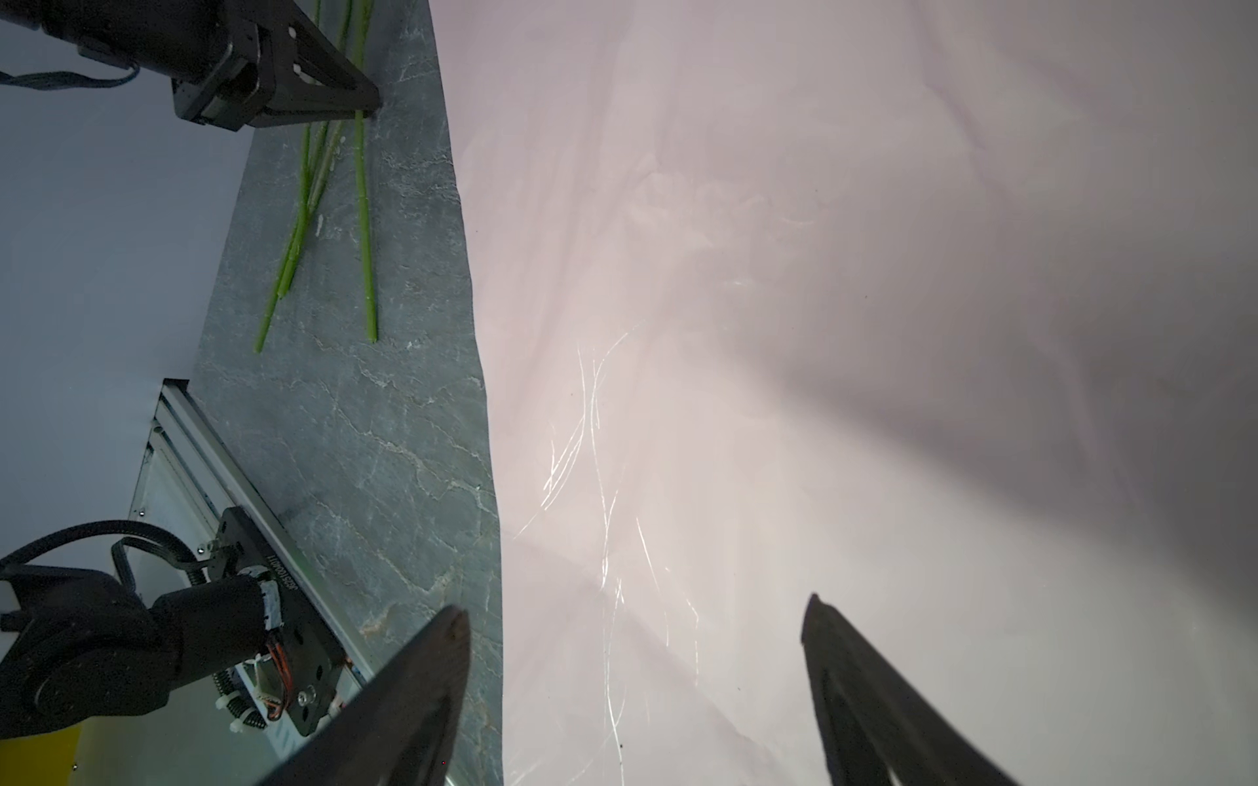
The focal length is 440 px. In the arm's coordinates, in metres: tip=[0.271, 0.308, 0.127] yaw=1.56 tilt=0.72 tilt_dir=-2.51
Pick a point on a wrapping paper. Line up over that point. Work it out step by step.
Wrapping paper: pixel (862, 247)
Spot straight below the gripper: (750, 524)
Offset right in the picture ≈ 0.049 m
Offset up in the picture ≈ 0.108 m
Picture right, in the arm's axes = (cos(yaw), sin(yaw)) = (cos(1.56), sin(1.56)) = (0.011, 1.000)
Picture up, in the arm's axes = (-sin(yaw), cos(yaw)) = (-1.000, 0.011)
Move = offset right × picture right + offset up × picture up = 0.049 × (0.011, 1.000) + 0.108 × (-1.000, 0.011) = (-0.107, 0.050) m
Target = tip + move = (0.271, 0.308) + (-0.107, 0.050) = (0.164, 0.358) m
Distance to move = √((-0.107)² + 0.050²) = 0.118 m
Already lined up (within 0.02 m)? 0.118 ≥ 0.02, so no
